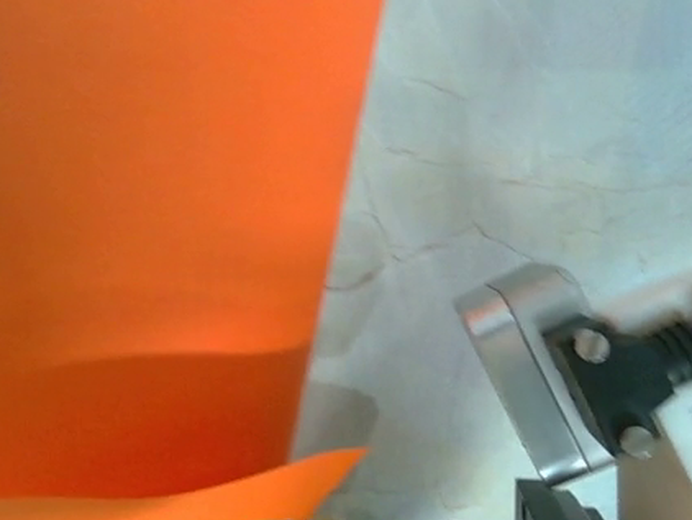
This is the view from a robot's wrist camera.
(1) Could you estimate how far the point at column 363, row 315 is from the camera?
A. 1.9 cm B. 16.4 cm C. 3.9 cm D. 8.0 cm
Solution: B
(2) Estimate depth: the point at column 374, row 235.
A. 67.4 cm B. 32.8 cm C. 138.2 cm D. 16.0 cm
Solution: D
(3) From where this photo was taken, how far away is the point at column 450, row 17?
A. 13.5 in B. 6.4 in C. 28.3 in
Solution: B
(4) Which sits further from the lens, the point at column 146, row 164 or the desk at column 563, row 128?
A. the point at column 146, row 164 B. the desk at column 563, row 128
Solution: B
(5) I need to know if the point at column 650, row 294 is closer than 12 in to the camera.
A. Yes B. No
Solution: A
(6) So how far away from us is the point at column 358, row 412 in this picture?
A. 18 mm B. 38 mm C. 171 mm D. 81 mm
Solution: C
